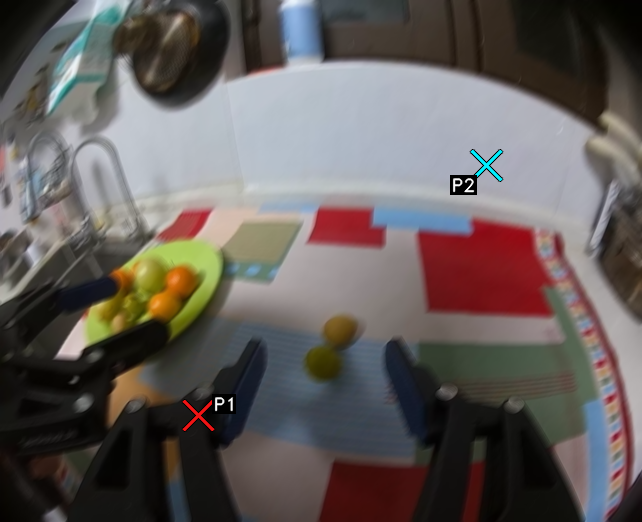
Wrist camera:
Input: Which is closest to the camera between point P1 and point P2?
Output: point P1
